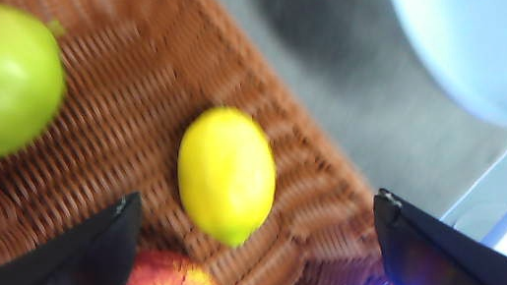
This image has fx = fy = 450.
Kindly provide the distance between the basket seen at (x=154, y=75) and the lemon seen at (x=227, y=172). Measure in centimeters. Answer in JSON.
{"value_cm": 10.7}
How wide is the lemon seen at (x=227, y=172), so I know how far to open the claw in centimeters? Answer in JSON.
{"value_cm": 5.7}
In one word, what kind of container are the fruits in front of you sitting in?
Basket
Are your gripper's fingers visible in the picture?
Yes, both dark fingers are visible.
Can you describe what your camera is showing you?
I see a brown woven basket holding a yellow fruit, a green fruit and a partly hidden red and yellow item, with a grey surface and pale blue objects beside it and my dark gripper fingers at the edges.
